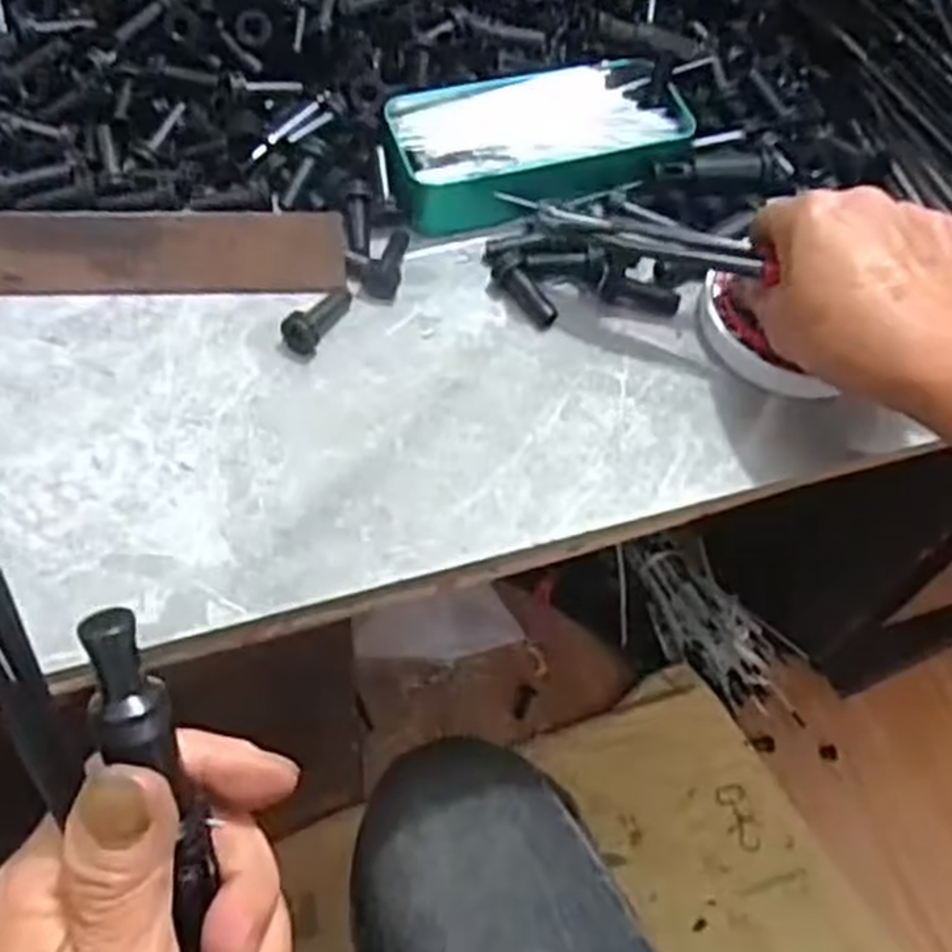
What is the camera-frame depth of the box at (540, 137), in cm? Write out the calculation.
Opposite edges: (389, 173), (690, 113)
Physical size parallel to the image plane: about 15.7 cm
Apparent size = sqrt((690 - 389)^2 + (173 - 113)^2) = 307 px
Focal length: about 970 px
Depth = focal length * physical size / apparent size = 970 * 15.7 / 307 = 49.6 cm
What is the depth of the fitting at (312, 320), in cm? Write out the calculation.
Opposite edges: (346, 289), (293, 355)
Physical size parallel to the image plane: about 3.8 cm
Apparent size = sqrt((346 - 293)^2 + (355 - 289)^2) = 85 px
Depth = focal length * physical size / apparent size = 970 * 3.8 / 85 = 43.4 cm
